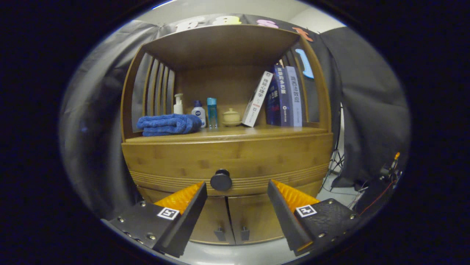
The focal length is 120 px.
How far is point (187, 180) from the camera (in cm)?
23.8
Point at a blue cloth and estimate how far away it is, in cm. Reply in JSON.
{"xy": [170, 124], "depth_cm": 27.7}
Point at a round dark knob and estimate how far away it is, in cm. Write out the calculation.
Position in the image: (221, 180)
Endpoints: (210, 180), (231, 180)
Size in pixels = 231 - 210 = 21 px
True size: about 3.8 cm
Distance = focal length * true size / size in pixels = 120 * 3.8 / 21 = 21.7 cm
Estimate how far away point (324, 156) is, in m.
0.25
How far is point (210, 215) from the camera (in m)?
0.26
